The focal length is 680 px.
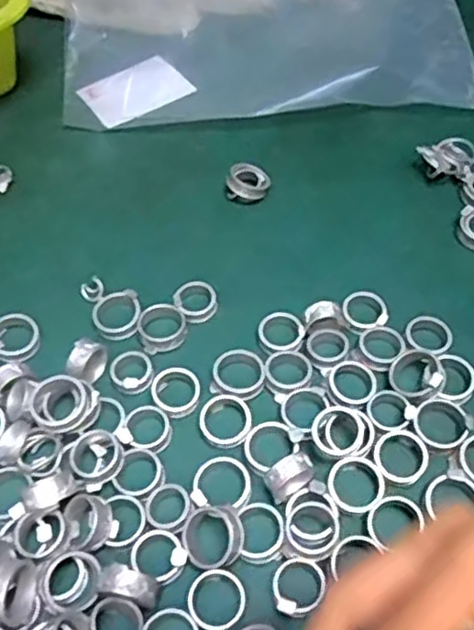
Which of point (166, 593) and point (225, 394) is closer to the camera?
point (166, 593)

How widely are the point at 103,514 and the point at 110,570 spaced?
0.096ft

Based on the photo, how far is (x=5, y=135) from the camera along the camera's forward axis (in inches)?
19.05

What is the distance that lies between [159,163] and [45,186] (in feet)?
0.253

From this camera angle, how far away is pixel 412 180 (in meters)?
0.442

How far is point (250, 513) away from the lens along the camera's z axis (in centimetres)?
32.1

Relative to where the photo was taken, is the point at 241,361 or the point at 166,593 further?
the point at 241,361

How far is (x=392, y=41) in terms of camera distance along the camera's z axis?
20.05 inches

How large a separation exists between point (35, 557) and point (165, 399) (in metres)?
0.098

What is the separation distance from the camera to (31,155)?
471 millimetres

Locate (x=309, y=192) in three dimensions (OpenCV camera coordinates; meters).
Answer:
(0.048, -0.080, 0.443)

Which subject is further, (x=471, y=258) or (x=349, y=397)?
(x=471, y=258)

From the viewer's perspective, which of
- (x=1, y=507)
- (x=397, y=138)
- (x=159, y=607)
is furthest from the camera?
(x=397, y=138)

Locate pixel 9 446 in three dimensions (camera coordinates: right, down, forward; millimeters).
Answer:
(-113, 65, 339)

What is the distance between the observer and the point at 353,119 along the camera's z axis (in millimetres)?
471

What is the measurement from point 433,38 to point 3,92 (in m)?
0.316

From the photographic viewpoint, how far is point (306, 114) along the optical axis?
47.3 centimetres

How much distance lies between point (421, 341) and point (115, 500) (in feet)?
0.593

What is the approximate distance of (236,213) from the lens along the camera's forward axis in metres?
0.438

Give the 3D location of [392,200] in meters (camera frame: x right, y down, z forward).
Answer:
(0.101, -0.075, 0.438)

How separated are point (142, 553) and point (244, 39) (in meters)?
0.399

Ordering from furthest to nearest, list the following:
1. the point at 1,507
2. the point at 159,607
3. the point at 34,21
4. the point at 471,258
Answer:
the point at 34,21, the point at 471,258, the point at 1,507, the point at 159,607

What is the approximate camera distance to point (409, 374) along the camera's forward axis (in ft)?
1.192
